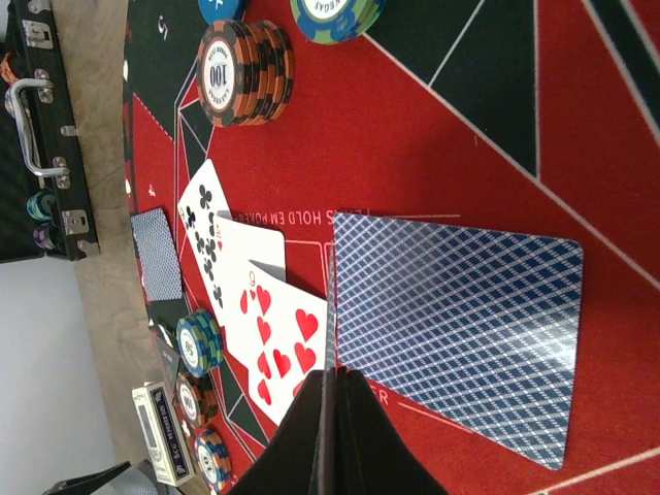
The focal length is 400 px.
* **sensor-to-pixel (628, 432) distance (cm):** 9.1
* **distance camera to pixel (70, 399) (cm):** 68.8
* **direct distance pixel (628, 432)–pixel (560, 398) (cm):** 1.4
* **pixel (401, 414)/pixel (459, 128) farther from lens:** pixel (401, 414)
* **pixel (34, 194) observed depth (cm):** 60.9
* **camera range to pixel (560, 398) (cm):** 10.1
